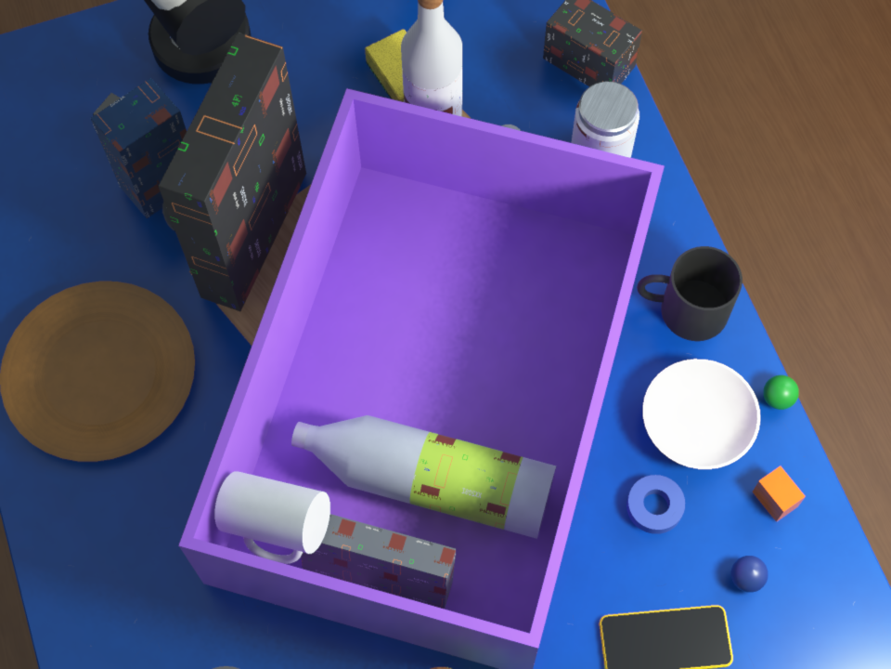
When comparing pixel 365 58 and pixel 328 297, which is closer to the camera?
pixel 328 297

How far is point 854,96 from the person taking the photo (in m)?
2.86

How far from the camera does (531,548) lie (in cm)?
174.7

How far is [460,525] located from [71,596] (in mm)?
467

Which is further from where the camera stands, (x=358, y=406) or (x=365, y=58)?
(x=365, y=58)

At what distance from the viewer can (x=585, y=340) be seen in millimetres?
1853

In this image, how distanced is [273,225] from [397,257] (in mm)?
165

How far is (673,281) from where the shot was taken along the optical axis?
5.853ft

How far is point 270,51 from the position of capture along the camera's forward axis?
168.1cm

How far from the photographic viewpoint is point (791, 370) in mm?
2636

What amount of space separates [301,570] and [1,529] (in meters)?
1.14

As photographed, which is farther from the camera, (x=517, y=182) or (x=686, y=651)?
(x=517, y=182)

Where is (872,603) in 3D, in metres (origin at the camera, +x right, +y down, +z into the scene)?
(0.502, 0.316, 1.722)

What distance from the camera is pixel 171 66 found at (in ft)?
6.51

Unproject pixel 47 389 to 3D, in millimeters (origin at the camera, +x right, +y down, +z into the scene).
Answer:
(-496, 69, 1830)

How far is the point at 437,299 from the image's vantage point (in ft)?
6.16

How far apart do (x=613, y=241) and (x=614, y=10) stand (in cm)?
117.1

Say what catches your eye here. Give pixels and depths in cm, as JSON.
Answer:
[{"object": "jar", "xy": [607, 119], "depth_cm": 185.3}, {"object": "phone", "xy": [666, 639], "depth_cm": 169.8}]
